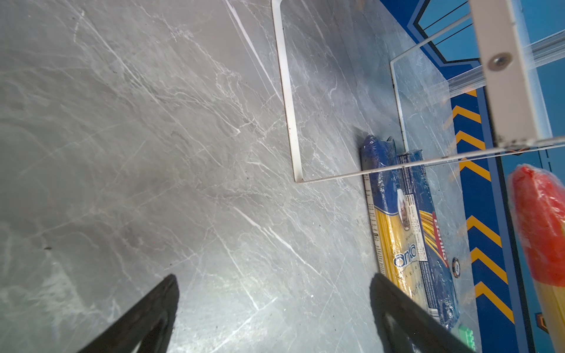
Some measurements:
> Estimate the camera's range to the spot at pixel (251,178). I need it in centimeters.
Approximately 19.1 cm.
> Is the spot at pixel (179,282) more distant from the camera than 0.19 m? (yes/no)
No.
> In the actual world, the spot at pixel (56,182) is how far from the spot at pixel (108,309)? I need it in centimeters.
Approximately 7.9 cm.
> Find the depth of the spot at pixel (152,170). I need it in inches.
Approximately 5.7 in.
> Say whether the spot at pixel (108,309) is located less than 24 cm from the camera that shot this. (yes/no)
Yes.
